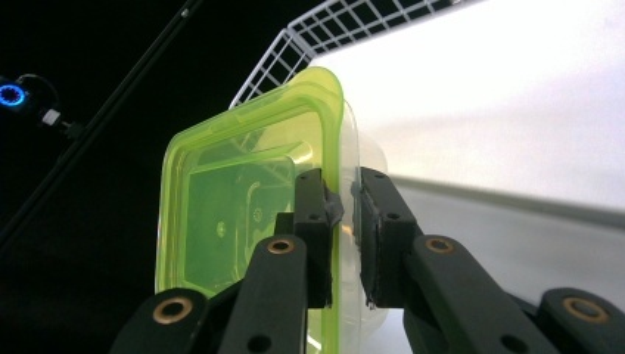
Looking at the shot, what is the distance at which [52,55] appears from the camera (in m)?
0.917

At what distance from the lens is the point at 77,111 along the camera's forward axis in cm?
97.1

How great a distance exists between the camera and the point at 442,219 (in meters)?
0.359

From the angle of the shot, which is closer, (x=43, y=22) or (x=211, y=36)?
(x=43, y=22)

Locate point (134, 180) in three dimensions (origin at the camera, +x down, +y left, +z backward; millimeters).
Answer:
(14, 611, -1101)

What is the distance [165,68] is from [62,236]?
63.1 cm

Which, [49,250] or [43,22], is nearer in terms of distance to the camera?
[43,22]

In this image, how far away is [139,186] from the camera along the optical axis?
3.650 feet

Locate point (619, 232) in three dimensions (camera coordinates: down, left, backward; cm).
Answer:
(4.3, -23.7, -24.5)

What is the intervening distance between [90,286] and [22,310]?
172 mm

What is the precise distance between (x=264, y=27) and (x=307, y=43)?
0.937m

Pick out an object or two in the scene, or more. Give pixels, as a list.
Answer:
- box (236,214)

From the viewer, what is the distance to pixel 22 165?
93.1 centimetres

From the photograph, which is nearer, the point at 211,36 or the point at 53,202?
the point at 53,202

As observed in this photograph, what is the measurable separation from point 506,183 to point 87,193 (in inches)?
46.61

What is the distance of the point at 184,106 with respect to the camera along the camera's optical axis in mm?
1137

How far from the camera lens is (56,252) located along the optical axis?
3.293 feet

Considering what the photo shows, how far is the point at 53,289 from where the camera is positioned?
101.4 cm
